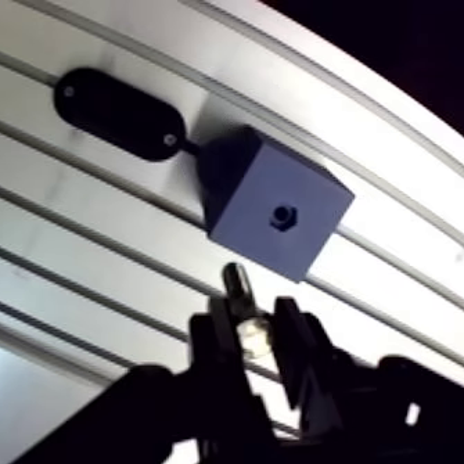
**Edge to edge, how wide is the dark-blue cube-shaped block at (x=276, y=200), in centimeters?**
7.6 cm

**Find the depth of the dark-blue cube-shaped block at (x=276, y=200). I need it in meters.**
0.338 m

